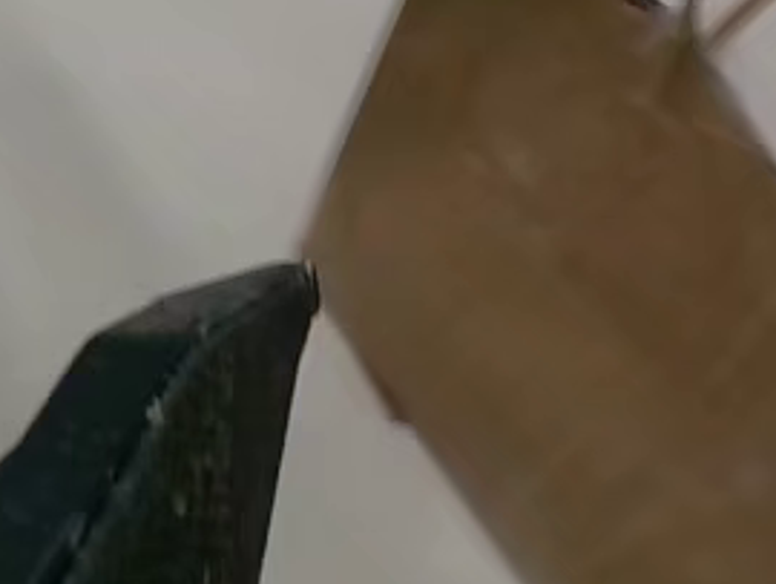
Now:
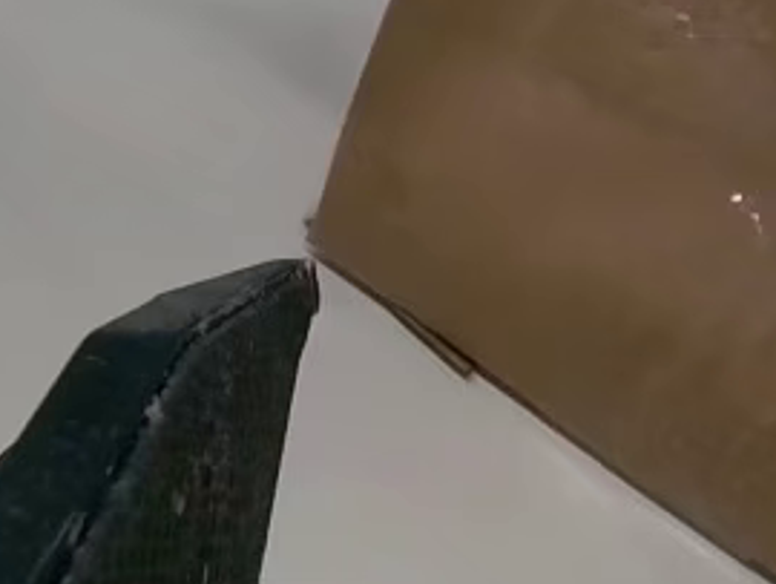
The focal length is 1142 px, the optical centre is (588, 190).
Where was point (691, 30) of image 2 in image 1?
[607, 172]
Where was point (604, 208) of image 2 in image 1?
[514, 313]
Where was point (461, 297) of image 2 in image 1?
[399, 350]
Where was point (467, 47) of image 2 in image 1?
[424, 131]
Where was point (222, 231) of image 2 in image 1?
[226, 233]
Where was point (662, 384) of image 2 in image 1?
[542, 483]
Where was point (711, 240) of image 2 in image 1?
[594, 373]
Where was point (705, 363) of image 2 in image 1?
[576, 479]
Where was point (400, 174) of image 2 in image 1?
[363, 227]
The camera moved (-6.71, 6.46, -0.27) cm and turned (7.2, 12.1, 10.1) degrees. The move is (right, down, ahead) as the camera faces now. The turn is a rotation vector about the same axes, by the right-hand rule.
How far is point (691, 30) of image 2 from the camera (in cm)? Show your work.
Same point in image 1: (607, 172)
Lens distortion: small
Without the rotation = (607, 172) rotated by (-7.2, -12.1, -10.1) degrees = (373, 335)
Disparity in x = 373 - 691 = -318 px
Pixels from centre = 373 - 588 = -215 px
Depth = (focal length · move right - pixels from centre · move ahead) / disparity = (1142 · (-6.71) - (-215) · (-0.27)) / (-318) = (-7662.82 - 58.05) / (-318) = -7720.87 / (-318) = 24.3 cm
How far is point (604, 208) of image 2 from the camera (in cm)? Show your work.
Same point in image 1: (514, 313)
Lens distortion: small
Without the rotation = (514, 313) rotated by (-7.2, -12.1, -10.1) degrees = (299, 502)
Disparity in x = 299 - 604 = -305 px
Pixels from centre = 299 - 588 = -289 px
Depth = (focal length · move right - pixels from centre · move ahead) / disparity = (1142 · (-6.71) - (-289) · (-0.27)) / (-305) = (-7662.82 - 78.03) / (-305) = -7740.85 / (-305) = 25.4 cm
